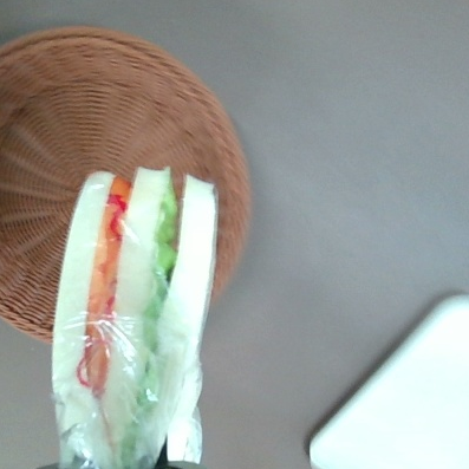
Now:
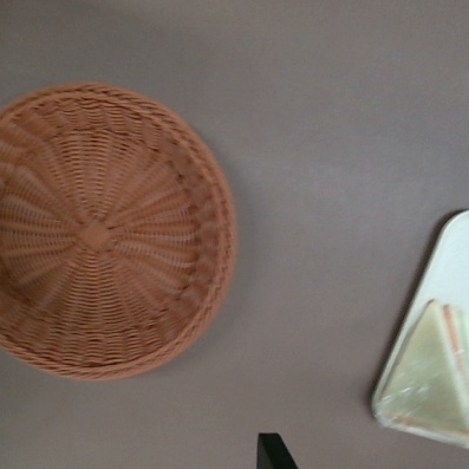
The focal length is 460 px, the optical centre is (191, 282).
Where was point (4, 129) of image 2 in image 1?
[35, 56]
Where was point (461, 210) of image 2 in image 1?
[460, 292]
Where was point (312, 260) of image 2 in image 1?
[304, 295]
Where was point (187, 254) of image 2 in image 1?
hidden
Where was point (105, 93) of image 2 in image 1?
[156, 58]
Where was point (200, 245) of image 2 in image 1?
hidden
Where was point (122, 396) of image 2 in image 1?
hidden
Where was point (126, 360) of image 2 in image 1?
hidden
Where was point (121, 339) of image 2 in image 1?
hidden
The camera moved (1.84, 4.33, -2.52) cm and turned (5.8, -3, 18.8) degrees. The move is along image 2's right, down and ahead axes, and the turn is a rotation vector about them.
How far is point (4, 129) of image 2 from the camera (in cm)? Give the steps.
Match in image 1: (35, 56)
Lens distortion: small
Corrected for the turn = (35, 56) rotated by (-5.8, 3, -18.8) degrees = (13, 168)
Parallax in y = 168 - 129 = 39 px
Pixels from centre = 168 - 282 = -114 px
Depth = (focal length * move down - pixels from centre * move ahead) / parallax = (460 * 4.33 - (-114) * (-2.52)) / 39 = (1991.8 - 287.28) / 39 = 1704.52 / 39 = 43.7 cm
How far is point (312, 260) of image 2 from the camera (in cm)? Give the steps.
Match in image 1: (304, 295)
Lens distortion: small
Corrected for the turn = (304, 295) rotated by (-5.8, 3, -18.8) degrees = (336, 300)
Parallax in y = 300 - 260 = 40 px
Pixels from centre = 300 - 282 = 18 px
Depth = (focal length * move down - pixels from centre * move ahead) / parallax = (460 * 4.33 - 18 * (-2.52)) / 40 = (1991.8 - (-45.36)) / 40 = 2037.16 / 40 = 50.9 cm
